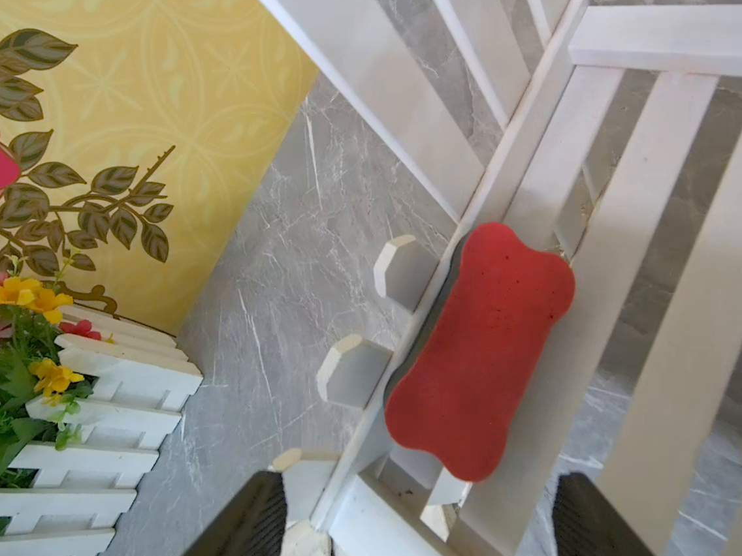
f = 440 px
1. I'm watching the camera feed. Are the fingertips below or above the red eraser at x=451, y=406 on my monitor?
below
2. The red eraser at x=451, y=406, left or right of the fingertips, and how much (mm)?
right: 12 mm
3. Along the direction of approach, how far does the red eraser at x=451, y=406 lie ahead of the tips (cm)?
3.7 cm
